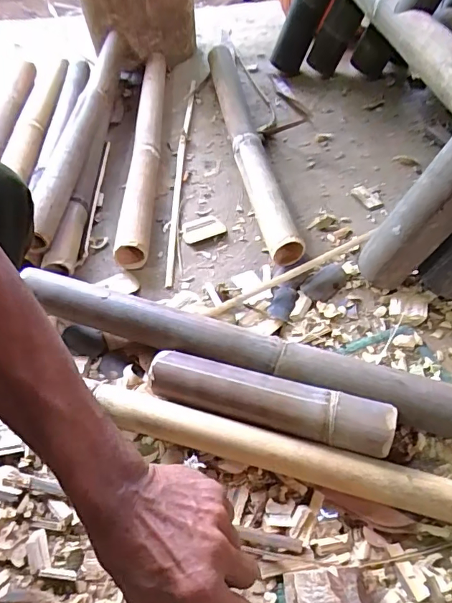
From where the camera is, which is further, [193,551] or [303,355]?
[303,355]

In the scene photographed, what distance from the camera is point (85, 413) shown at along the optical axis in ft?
1.068

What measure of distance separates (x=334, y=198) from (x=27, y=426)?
60.0 centimetres

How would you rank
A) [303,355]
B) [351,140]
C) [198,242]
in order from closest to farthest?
[303,355], [198,242], [351,140]

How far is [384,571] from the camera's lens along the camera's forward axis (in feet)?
1.403

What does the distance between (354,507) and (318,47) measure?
35.41 inches

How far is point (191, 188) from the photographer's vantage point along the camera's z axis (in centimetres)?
80.0

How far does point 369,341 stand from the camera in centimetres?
58.2

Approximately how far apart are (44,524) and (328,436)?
0.307m

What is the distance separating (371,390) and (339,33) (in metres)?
0.781

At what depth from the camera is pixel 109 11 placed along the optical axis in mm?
969

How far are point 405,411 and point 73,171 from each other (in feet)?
1.951

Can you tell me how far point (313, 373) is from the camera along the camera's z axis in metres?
0.504

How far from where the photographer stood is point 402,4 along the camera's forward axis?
625 mm

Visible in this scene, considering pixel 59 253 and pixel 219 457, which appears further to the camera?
pixel 59 253

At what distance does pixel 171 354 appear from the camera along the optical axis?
532 mm

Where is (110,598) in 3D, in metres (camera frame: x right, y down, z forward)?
(-0.110, 0.280, 0.432)

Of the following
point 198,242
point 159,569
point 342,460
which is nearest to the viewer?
point 159,569

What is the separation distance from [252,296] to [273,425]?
0.198 meters

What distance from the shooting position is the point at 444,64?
0.528m

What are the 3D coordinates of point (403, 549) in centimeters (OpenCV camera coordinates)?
(17.0, 23.8, 43.7)

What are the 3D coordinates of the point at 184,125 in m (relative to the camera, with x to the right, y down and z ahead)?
(-0.082, -0.342, 0.889)

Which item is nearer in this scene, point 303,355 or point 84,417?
point 84,417
